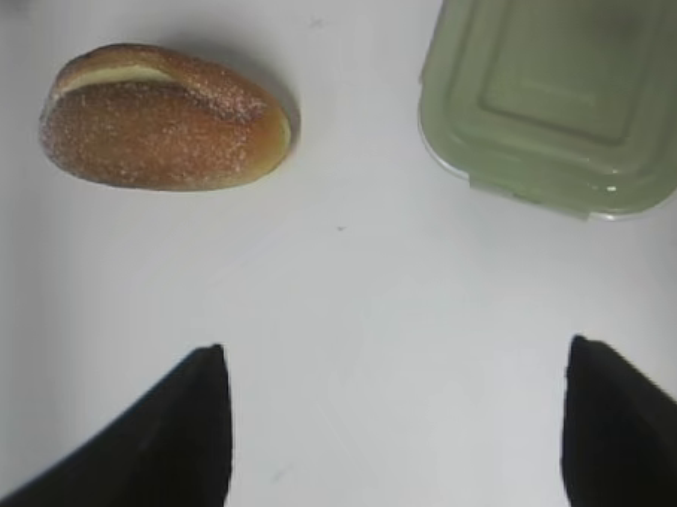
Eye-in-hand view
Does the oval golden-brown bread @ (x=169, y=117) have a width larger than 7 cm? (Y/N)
N.

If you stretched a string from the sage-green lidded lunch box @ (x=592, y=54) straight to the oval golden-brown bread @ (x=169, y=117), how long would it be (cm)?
17.0 cm or so.

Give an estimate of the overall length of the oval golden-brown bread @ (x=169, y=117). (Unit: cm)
Roughly 10.7 cm at its longest.

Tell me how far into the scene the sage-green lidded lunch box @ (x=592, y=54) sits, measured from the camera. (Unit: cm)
Its depth is about 25.9 cm.

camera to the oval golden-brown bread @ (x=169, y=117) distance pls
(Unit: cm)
About 30.3 cm.

